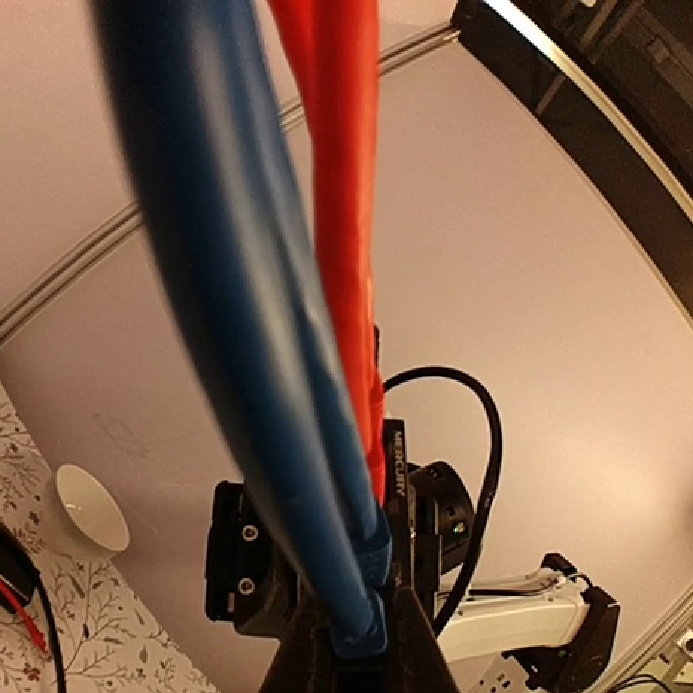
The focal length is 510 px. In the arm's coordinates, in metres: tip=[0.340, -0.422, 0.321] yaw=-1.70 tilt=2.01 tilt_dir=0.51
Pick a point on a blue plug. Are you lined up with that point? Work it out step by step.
Blue plug: at (358, 634)
Going straight down, the gripper lands: left of the image
Offset right in the image ≈ 0.000 m
Offset up in the image ≈ -0.027 m
Image right, in the arm's axes = (cos(yaw), sin(yaw)) = (cos(-1.70), sin(-1.70)) = (-0.129, -0.992)
Image up, in the arm's axes = (-sin(yaw), cos(yaw)) = (0.992, -0.129)
Move = offset right · image right + offset up · image up = 0.000 · (-0.129, -0.992) + (-0.027) · (0.992, -0.129) = (-0.027, 0.003) m
Target = tip + move = (0.340, -0.422) + (-0.027, 0.003) = (0.313, -0.419) m
Length of the move = √((-0.027)² + 0.003²) = 0.027 m
Lined up (within 0.02 m)? 0.027 ≥ 0.02, so no
